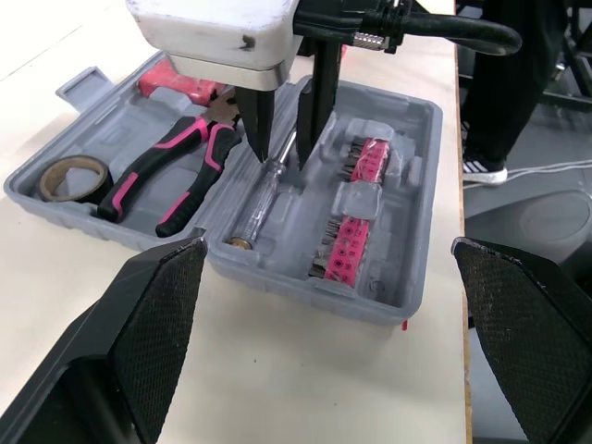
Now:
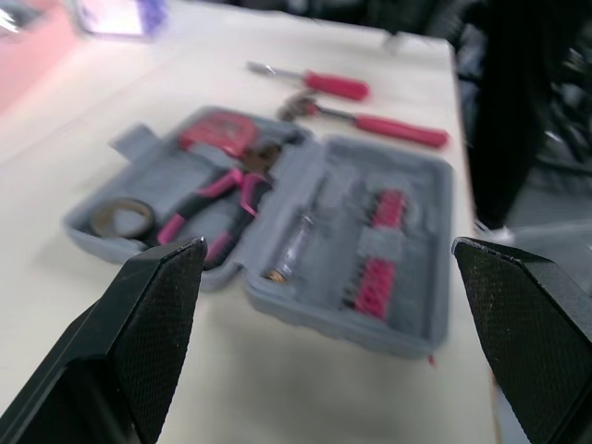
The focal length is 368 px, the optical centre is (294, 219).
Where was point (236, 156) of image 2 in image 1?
[201, 103]
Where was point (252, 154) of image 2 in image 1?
[220, 99]
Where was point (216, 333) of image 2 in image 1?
hidden
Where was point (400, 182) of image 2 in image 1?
[383, 129]
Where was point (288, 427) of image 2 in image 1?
[248, 401]
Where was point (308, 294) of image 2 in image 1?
[275, 258]
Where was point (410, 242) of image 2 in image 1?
[390, 198]
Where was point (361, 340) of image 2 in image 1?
[330, 308]
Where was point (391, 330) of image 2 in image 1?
[362, 297]
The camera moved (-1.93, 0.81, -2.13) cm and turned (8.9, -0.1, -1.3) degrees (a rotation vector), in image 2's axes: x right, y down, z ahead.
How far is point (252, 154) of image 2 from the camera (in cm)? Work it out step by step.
Match in image 1: (220, 99)
Lens distortion: small
With the camera's turn undone = (220, 99) rotated by (-8.9, 0.1, 1.3) degrees = (225, 158)
Shift in x = 225 - 252 = -27 px
Pixels from centre = 225 - 294 = -69 px
Depth = (focal length * move right - pixels from centre * move ahead) / shift = (368 * (-1.93) - (-69) * (-2.13)) / (-27) = (-710.24 - 146.97) / (-27) = -857.21 / (-27) = 31.7 cm
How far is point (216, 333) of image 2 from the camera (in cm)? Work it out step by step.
Match in image 1: hidden, so can't triangulate
Depth ≈ 20.3 cm
